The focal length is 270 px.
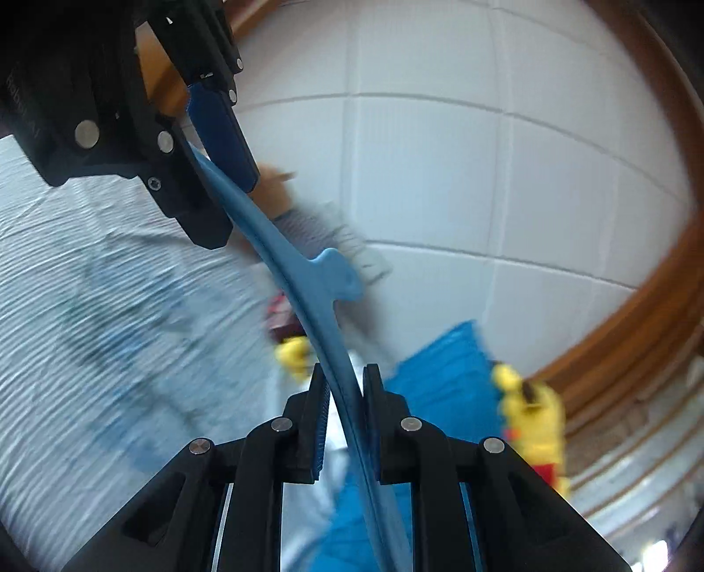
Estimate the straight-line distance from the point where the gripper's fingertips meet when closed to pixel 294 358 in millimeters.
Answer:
370

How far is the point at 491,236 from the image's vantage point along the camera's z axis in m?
0.662

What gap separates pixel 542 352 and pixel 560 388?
0.149 metres

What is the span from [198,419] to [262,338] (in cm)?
21.1

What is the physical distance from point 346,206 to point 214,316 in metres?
0.465

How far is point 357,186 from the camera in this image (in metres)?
0.685

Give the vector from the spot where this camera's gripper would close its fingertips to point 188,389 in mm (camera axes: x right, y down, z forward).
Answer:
(-216, 86, 179)

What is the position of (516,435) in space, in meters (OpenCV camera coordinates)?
(0.276, 0.221, 0.336)

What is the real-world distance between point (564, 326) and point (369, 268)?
2.324ft

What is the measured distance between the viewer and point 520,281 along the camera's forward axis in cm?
69.0

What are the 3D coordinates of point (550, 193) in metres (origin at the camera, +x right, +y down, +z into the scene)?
(0.583, -0.303, 0.569)

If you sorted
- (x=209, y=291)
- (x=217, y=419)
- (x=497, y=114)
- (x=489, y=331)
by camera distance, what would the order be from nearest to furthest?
1. (x=217, y=419)
2. (x=209, y=291)
3. (x=497, y=114)
4. (x=489, y=331)

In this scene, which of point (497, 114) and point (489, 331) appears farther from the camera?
point (489, 331)

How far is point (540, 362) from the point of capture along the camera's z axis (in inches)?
30.37

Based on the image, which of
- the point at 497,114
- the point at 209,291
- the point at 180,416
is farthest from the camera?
the point at 497,114

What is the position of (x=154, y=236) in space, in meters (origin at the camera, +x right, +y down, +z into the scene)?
(-0.350, -0.116, 0.393)

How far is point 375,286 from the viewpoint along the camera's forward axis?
788mm

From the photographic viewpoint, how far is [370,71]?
1.770 feet

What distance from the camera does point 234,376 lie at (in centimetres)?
38.4

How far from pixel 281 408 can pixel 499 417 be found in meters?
0.329

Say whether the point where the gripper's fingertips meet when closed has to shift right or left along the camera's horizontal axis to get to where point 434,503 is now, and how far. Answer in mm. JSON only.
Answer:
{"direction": "right", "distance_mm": 17}

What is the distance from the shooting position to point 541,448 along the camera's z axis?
290 millimetres

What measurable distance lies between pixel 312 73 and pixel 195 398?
82.1 centimetres

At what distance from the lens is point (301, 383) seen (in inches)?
18.69

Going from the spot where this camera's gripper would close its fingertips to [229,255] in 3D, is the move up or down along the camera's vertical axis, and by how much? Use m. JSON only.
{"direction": "up", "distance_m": 0.130}

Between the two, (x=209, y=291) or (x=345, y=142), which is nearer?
(x=209, y=291)

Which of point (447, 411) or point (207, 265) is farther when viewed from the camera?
point (207, 265)
